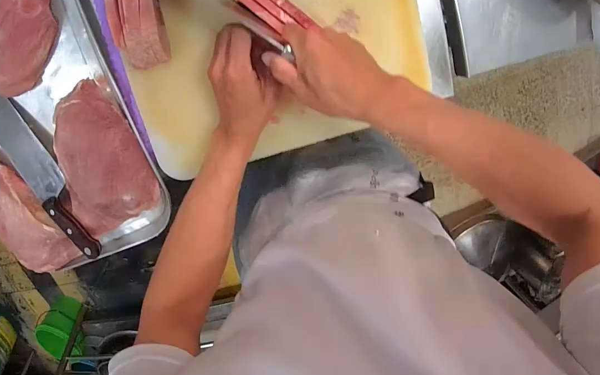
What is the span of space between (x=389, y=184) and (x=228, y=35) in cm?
32.0

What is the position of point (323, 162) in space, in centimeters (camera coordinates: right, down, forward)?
(3.8, -4.0, 54.6)

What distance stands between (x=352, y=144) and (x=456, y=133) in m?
0.33

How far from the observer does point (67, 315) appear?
4.644 feet

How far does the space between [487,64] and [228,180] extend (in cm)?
42.2

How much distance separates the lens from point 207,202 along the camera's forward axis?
365 millimetres

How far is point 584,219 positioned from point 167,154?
0.47 metres

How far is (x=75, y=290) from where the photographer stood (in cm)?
151.7

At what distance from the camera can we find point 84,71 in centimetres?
38.9

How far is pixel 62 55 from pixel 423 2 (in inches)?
21.05

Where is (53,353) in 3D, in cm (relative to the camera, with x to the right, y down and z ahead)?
(-137.6, 100.5, 137.6)

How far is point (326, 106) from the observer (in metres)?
0.30

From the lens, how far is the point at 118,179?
1.393 feet

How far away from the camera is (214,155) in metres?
0.39

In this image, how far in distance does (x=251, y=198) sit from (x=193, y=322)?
0.840ft

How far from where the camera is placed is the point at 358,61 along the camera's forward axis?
29.9 centimetres

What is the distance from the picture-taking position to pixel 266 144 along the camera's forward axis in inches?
18.01

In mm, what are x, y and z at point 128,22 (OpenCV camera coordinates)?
(-195, -177, 312)
